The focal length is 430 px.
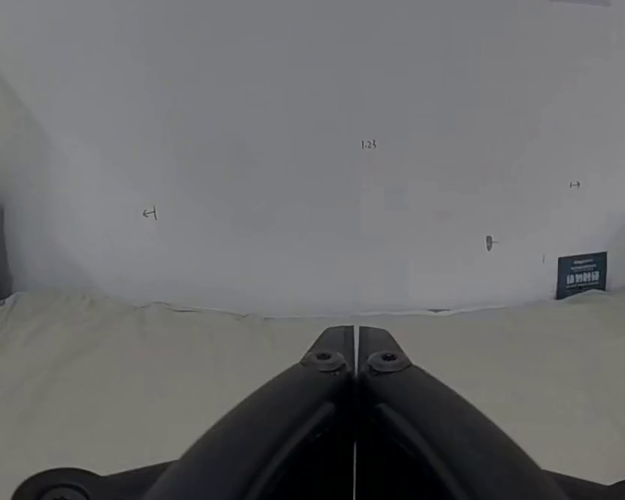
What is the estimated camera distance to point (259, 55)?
109.6 cm

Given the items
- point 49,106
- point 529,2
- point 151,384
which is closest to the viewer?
point 151,384

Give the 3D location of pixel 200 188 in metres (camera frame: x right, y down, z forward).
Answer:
(-0.322, -0.166, 1.201)

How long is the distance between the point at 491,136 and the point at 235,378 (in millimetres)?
892

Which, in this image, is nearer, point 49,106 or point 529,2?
point 529,2

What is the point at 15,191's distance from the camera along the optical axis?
50.69 inches

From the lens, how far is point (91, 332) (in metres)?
0.977

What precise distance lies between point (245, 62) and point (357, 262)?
64.4cm

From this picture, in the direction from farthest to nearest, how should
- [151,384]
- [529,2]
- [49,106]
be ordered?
[49,106] → [529,2] → [151,384]

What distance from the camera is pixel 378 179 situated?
114.1cm

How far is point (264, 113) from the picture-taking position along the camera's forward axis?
1.133 meters

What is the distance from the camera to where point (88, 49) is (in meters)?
1.144

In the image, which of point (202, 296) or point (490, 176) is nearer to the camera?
point (490, 176)

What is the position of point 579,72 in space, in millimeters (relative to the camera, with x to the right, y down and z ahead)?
(785, -487, 1005)

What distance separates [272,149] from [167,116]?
333 mm

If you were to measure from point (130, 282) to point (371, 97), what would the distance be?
0.925 meters

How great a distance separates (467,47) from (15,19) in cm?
155.0

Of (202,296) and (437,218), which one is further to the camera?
(202,296)

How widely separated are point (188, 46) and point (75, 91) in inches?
16.56

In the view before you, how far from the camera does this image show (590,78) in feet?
3.298

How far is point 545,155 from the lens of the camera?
107.6 cm

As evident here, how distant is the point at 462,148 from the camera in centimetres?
109.8

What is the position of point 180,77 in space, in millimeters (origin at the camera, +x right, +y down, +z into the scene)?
(-394, -479, 1134)
